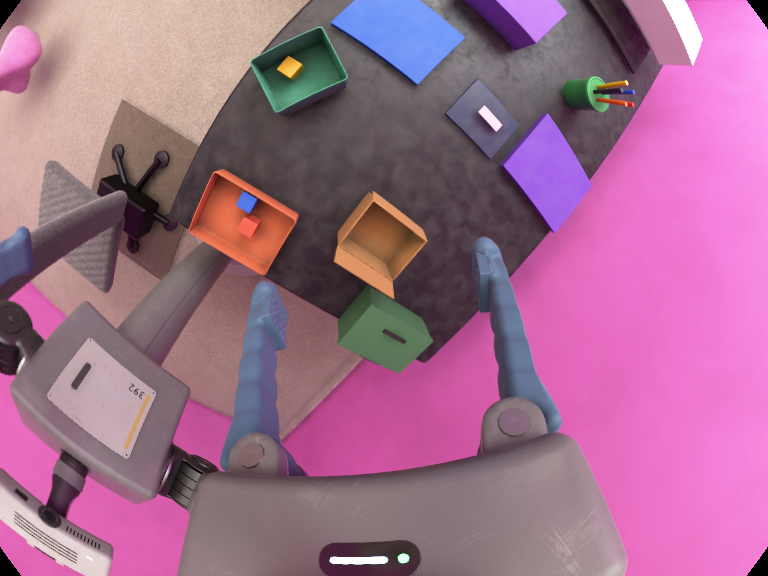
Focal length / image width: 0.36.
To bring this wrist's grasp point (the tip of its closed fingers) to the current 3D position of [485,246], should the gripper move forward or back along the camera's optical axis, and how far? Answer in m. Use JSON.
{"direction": "back", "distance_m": 0.023}

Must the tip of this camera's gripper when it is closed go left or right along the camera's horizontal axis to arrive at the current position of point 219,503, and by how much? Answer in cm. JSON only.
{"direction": "left", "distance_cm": 3.3}

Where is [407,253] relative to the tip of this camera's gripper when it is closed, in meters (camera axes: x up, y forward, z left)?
(0.074, 0.458, -0.060)

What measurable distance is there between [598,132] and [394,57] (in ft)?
2.152

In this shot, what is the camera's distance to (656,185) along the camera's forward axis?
640 mm

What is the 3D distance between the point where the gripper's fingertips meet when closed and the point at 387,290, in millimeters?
408

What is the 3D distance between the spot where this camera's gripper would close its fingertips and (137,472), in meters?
0.509

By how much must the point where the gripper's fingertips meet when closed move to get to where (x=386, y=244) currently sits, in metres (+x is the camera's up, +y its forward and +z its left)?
(0.101, 0.498, -0.012)

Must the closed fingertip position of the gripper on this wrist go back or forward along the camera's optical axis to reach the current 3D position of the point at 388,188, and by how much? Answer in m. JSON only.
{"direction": "forward", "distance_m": 0.435}

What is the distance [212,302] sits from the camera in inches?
58.76

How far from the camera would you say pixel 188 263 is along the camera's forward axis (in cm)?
74.2

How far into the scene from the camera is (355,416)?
150.5 centimetres

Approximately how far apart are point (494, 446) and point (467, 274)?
0.734 meters

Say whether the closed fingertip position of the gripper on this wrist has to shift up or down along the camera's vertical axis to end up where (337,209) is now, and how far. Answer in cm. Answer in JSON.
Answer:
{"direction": "up", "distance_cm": 17.5}

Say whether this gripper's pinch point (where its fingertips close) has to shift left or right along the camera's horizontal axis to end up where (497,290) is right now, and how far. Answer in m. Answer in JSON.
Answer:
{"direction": "right", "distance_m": 0.058}

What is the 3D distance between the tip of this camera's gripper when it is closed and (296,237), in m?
0.512

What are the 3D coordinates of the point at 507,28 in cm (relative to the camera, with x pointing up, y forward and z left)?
(60.3, 40.1, -28.7)

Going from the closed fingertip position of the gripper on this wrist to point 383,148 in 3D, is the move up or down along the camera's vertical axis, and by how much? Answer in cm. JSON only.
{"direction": "up", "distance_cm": 30.3}

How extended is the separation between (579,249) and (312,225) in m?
0.947

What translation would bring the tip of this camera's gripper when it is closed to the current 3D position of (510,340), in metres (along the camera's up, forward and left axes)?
(-0.024, -0.083, -0.052)
